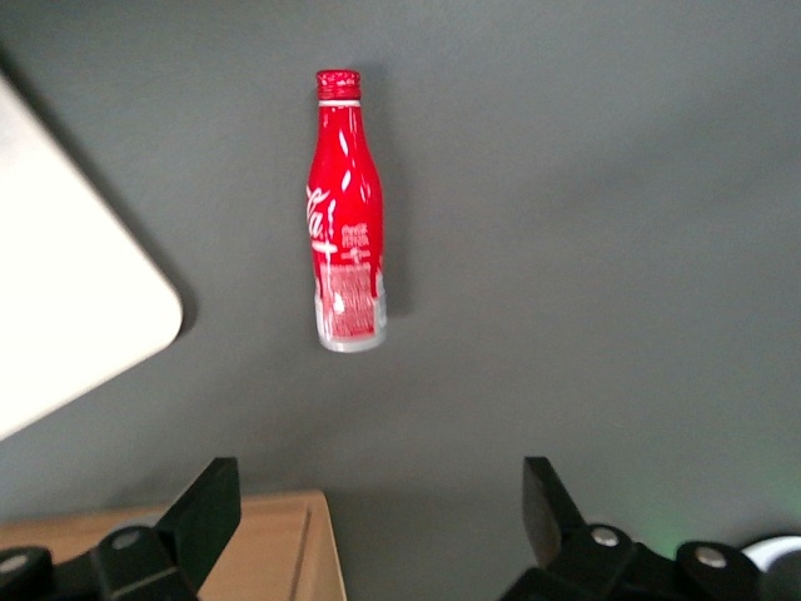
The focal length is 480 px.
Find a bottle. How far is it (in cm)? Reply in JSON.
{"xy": [343, 190], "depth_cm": 30.2}
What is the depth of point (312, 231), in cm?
31.5
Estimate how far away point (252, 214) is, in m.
0.35
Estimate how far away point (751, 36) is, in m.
0.32
